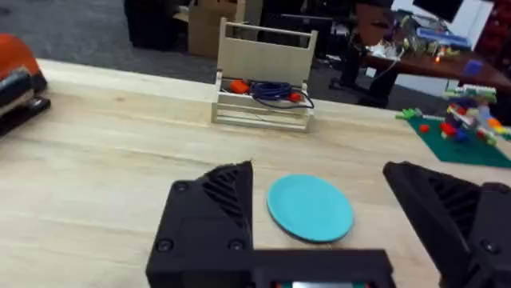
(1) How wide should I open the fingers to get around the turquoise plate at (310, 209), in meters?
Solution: 0.12 meters.
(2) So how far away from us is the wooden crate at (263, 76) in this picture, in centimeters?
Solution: 59 centimeters.
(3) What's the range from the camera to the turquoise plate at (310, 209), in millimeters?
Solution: 388 millimeters.
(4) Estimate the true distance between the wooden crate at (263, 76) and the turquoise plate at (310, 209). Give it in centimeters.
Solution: 31 centimeters.
